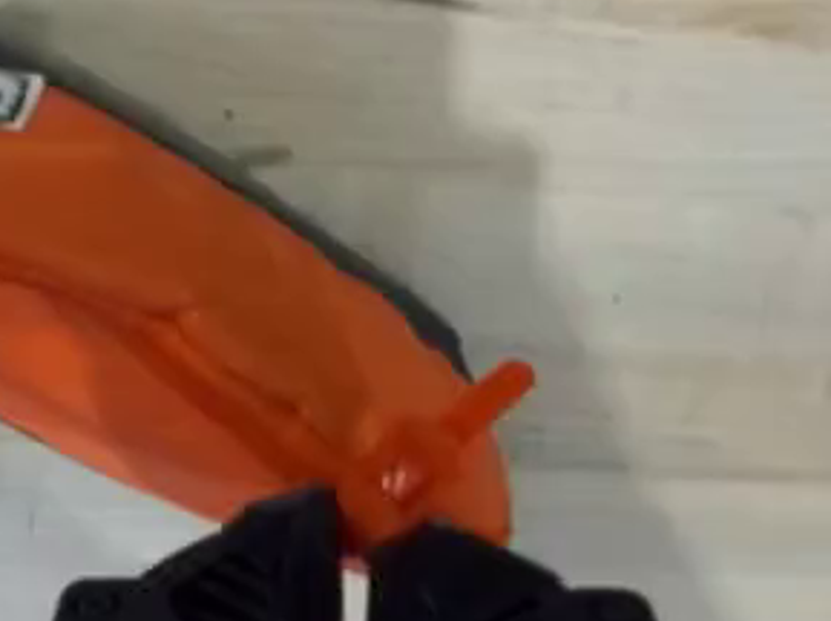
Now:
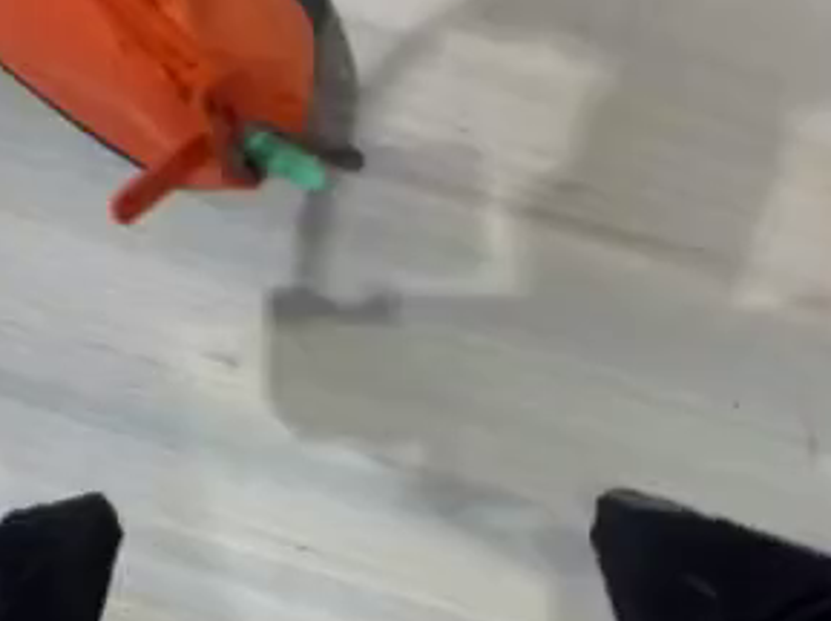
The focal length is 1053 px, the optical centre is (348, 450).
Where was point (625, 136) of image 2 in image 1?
[760, 393]
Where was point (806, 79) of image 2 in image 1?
out of view
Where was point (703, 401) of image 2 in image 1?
[830, 586]
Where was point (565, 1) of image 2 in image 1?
[702, 291]
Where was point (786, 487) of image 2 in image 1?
out of view
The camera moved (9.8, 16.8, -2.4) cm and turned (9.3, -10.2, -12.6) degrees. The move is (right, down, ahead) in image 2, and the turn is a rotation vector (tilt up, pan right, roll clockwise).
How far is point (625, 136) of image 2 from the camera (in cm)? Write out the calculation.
In image 1: (760, 393)
Lens distortion: small
With the camera's turn undone = (760, 393) rotated by (-9.3, 10.2, 12.6) degrees = (984, 690)
Parallax in y = 690 - 136 = 554 px
Pixels from centre = 690 - 450 = 240 px
Depth = (focal length · move down - pixels from centre · move ahead) / parallax = (1053 · 16.8 - 240 · (-2.4)) / 554 = (17690.4 - (-576)) / 554 = 18266.4 / 554 = 33.0 cm
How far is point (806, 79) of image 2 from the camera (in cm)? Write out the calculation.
In image 1: out of view, so can't triangulate
Depth ≈ 31.7 cm
